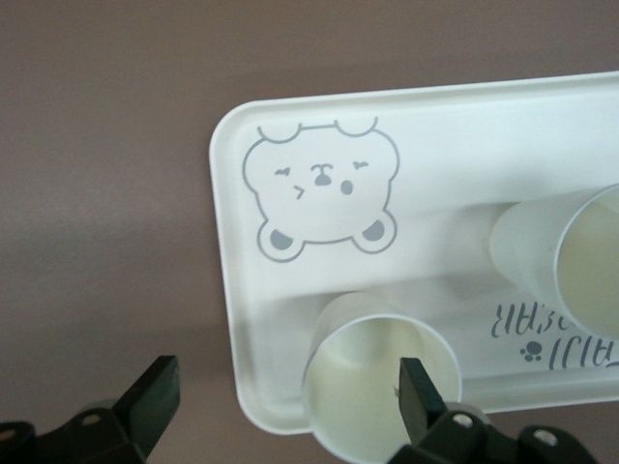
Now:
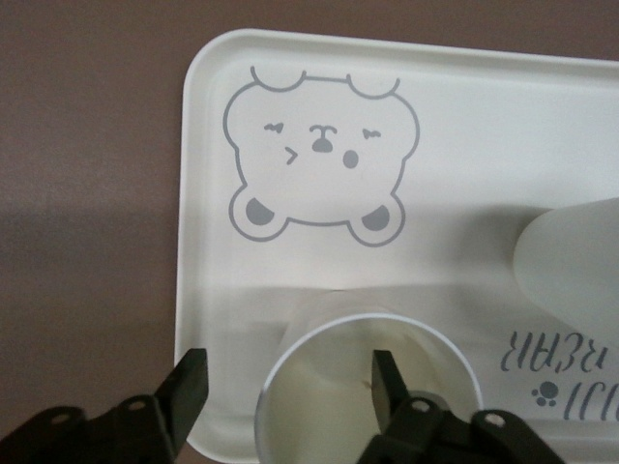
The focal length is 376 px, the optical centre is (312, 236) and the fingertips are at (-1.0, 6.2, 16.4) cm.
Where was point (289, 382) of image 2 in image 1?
[323, 368]
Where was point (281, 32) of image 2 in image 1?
[278, 99]
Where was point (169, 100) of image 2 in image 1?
[199, 163]
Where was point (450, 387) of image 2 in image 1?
[444, 369]
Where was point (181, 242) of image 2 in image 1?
[225, 271]
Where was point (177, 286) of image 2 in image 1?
[227, 304]
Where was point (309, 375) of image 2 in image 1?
[338, 362]
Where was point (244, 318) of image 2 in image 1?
[280, 322]
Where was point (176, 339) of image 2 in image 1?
[232, 344]
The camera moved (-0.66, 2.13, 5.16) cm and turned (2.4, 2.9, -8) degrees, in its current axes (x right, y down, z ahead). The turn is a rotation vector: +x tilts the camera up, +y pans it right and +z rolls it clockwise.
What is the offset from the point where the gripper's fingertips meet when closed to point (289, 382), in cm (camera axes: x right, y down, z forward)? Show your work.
Same point in image 1: (323, 368)
Lens distortion: small
Without the rotation = (323, 368) rotated by (-2.4, -2.9, 8) degrees = (284, 385)
Parallax in x = 284 - 289 = -5 px, too small to triangulate
Estimated depth ≈ 17.4 cm
Right of the camera = (x - centre x) · depth / focal length = (289 - 312) · 17.4 / 376 = -1.1 cm
Down from the camera = (y - centre y) · depth / focal length = (382 - 236) · 17.4 / 376 = 6.8 cm
From the fingertips = (right, down, depth) - fingertips = (-1.1, 6.8, 17.4) - (-1.0, 6.2, 16.4) = (-0.1, 0.6, 1.0) cm
Would the fingertips close on that exact spot? maybe
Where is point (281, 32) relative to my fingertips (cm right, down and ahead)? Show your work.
Same point in image 1: (278, 99)
Lens distortion: small
Without the rotation = (278, 99) rotated by (-2.4, -2.9, 8) degrees = (278, 111)
Parallax in y = 111 - 32 = 79 px
Pixels from centre = 111 - 236 = -125 px
Depth = (focal length · move down - pixels from centre · move ahead) / parallax = (376 · 2.13 - (-125) · 5.16) / 79 = (800.88 - (-645)) / 79 = 1445.88 / 79 = 18.3 cm
Right of the camera = (x - centre x) · depth / focal length = (281 - 312) · 18.3 / 376 = -1.5 cm
Down from the camera = (y - centre y) · depth / focal length = (32 - 236) · 18.3 / 376 = -9.9 cm
From the fingertips = (right, down, depth) - fingertips = (-1.5, -9.9, 18.3) - (-1.0, 6.2, 16.4) = (-0.5, -16.1, 1.9) cm
Would the fingertips close on that exact spot? no
